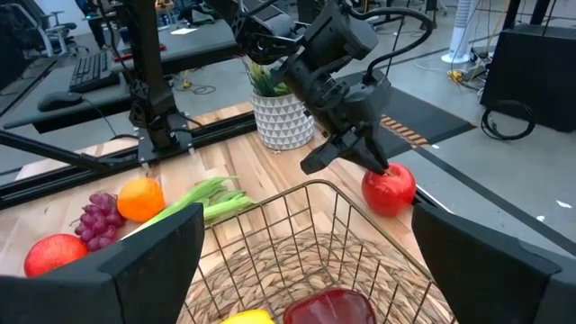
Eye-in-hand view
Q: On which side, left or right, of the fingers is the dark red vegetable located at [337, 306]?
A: Right.
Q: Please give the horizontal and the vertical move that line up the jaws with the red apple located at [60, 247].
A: Left 32.2 centimeters, then down 19.3 centimeters.
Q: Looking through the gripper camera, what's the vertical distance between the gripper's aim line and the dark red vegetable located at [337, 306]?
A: Down 17.0 centimeters.
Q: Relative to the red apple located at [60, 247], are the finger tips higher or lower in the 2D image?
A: Higher.
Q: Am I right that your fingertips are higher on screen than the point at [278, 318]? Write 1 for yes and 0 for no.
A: 1.
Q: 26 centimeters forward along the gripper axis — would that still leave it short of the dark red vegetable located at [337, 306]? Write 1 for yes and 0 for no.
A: 0
